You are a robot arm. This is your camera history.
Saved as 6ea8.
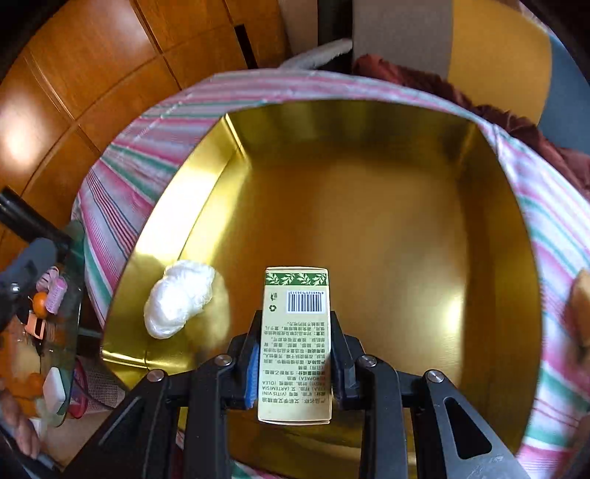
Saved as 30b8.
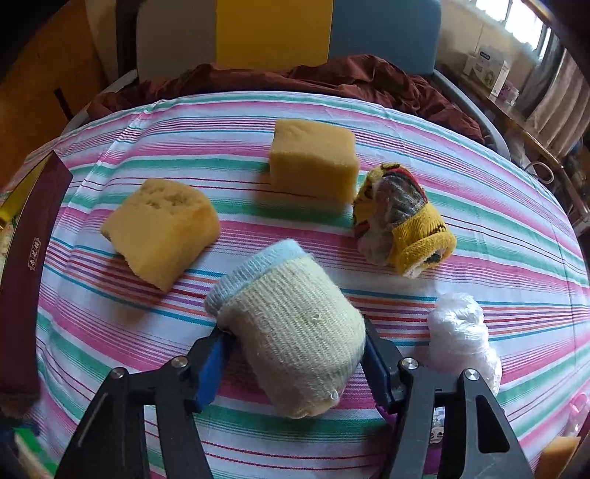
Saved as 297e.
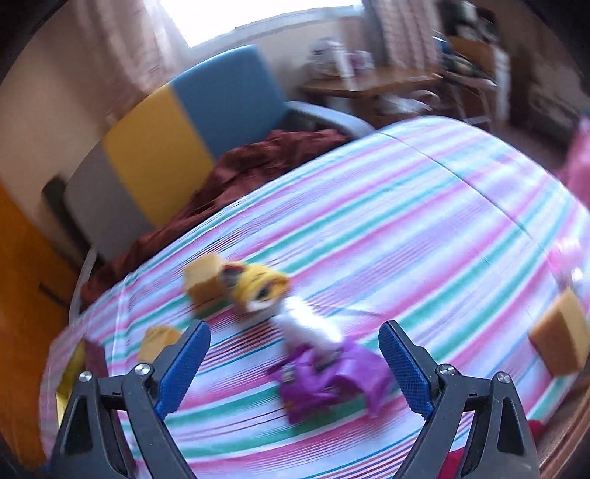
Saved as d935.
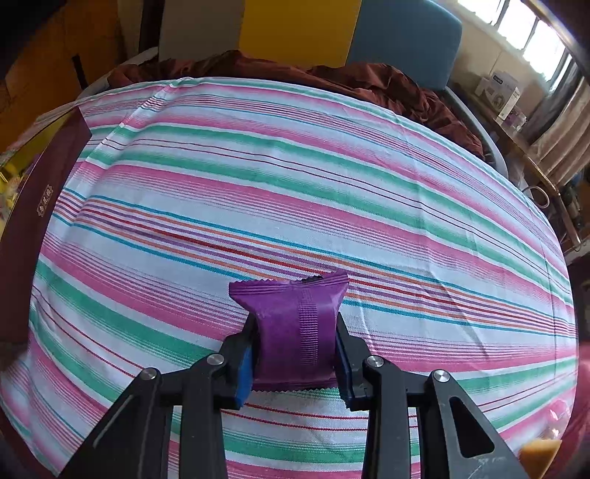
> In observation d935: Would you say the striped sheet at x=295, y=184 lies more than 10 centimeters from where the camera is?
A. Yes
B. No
A
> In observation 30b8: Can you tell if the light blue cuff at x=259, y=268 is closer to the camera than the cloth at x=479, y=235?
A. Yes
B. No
A
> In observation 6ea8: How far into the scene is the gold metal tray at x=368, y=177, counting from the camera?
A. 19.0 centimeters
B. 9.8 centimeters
A
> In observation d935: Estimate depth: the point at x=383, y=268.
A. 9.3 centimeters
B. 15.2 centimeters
B
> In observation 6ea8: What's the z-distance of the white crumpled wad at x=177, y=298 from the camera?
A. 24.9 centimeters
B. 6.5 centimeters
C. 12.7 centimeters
C
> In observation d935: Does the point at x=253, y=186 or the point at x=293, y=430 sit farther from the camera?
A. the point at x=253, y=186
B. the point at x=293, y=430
A
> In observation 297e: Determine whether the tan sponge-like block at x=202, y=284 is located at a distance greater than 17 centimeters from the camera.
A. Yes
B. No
A
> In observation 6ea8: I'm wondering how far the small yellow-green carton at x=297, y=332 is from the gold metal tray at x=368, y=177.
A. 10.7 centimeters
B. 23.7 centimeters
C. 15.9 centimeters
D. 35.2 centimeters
C
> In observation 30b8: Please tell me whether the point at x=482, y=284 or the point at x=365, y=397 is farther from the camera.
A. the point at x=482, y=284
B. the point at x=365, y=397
A
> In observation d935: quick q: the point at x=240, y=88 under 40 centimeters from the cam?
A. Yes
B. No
A
